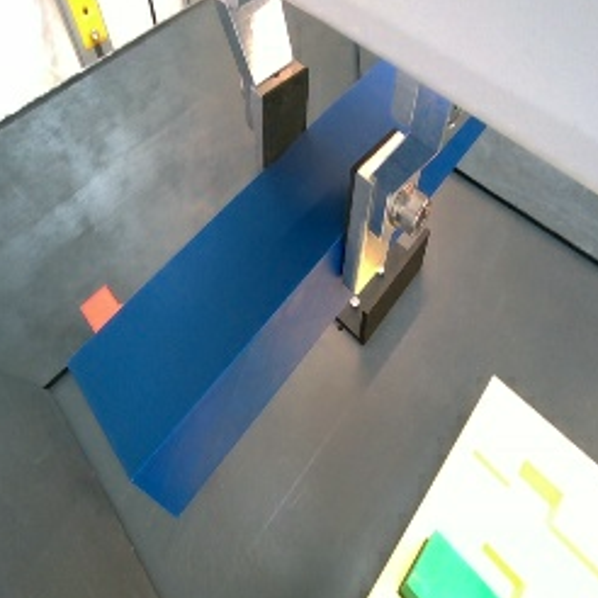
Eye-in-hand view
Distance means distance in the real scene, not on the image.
how far between the point at <61, 431> and the point at <115, 244>
Answer: The estimated distance from the point at <115, 244> to the point at <61, 431> is 16.9 cm.
What depth does the camera see the point at <171, 27> at?
Answer: The point at <171, 27> appears at a camera distance of 49.0 cm.
How far back from the lens is the point at <115, 244>?
Answer: In this image, the depth of the point at <115, 244> is roughly 45.7 cm.
